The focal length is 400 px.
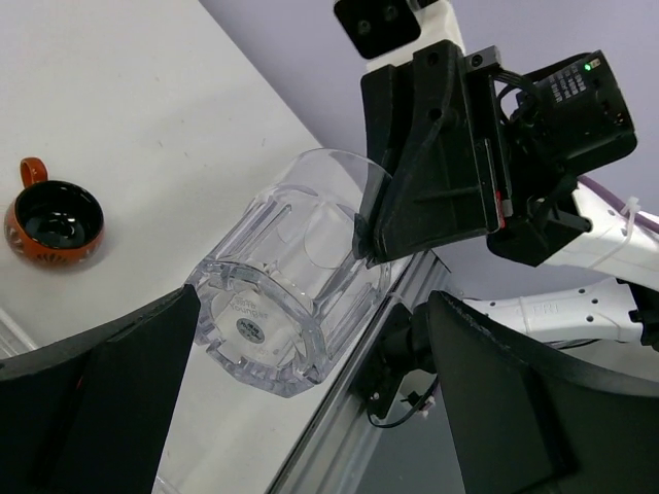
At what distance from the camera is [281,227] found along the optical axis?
5.87 inches

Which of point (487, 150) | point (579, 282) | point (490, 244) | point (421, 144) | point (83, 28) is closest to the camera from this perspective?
point (421, 144)

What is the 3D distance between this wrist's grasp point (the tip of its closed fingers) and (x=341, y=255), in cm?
1.9

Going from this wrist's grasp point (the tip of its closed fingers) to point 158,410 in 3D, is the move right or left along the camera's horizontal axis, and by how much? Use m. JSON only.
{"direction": "left", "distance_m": 0.043}

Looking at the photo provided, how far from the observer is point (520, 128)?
261mm

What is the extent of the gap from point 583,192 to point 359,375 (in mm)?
373

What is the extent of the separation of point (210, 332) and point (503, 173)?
164 mm

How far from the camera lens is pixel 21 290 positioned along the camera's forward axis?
0.38 meters

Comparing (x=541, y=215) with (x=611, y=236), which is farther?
(x=611, y=236)

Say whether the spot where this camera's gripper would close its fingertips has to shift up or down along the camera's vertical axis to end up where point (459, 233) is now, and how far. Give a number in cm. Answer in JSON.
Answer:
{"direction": "up", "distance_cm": 2.6}

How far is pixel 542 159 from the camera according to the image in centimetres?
26.5

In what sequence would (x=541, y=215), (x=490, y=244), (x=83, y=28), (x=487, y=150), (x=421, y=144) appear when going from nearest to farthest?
(x=421, y=144) → (x=487, y=150) → (x=541, y=215) → (x=490, y=244) → (x=83, y=28)

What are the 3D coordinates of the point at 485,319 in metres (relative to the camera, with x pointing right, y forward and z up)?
(0.044, 0.113, -0.020)

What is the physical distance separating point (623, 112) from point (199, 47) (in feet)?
2.12

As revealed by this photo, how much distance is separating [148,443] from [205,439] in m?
0.36

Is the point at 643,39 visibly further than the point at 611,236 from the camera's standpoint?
Yes

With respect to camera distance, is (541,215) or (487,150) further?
(541,215)

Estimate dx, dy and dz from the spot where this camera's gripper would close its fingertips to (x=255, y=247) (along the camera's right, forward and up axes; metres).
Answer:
(-0.020, -0.007, 0.018)

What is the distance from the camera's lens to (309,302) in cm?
13.6

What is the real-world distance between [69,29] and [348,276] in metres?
0.61

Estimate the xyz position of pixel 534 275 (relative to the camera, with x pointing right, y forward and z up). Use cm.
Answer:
(39.6, 76.8, -4.9)

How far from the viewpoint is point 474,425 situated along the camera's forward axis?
101mm

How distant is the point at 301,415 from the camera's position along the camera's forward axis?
504 mm

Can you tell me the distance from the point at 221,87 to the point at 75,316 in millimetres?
438

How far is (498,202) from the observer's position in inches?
8.17

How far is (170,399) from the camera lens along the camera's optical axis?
0.12m

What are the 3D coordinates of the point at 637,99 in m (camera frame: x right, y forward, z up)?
(0.420, 0.540, 0.204)
